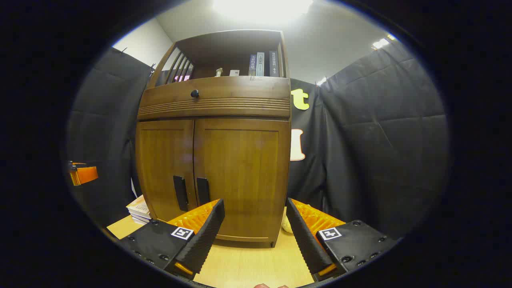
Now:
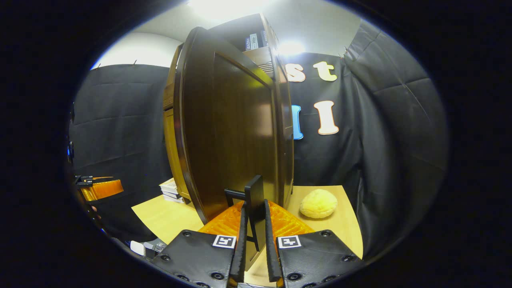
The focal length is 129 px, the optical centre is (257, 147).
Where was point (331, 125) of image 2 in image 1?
[298, 152]
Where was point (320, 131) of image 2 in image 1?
[290, 157]
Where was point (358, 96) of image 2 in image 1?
[325, 126]
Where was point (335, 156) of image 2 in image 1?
[299, 179]
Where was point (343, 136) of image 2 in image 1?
[307, 162]
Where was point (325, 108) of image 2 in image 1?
[295, 136]
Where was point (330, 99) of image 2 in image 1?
[300, 128]
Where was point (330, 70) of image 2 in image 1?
[304, 99]
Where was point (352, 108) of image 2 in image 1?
[318, 136]
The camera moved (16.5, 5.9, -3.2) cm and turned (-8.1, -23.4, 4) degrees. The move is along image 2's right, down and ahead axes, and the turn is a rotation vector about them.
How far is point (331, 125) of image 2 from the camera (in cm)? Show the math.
Same point in image 1: (298, 152)
Lens distortion: too large to triangulate
Depth by eye ≈ 84.9 cm
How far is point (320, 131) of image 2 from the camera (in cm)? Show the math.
Same point in image 1: (290, 157)
Lens distortion: too large to triangulate
Depth by eye ≈ 88.4 cm
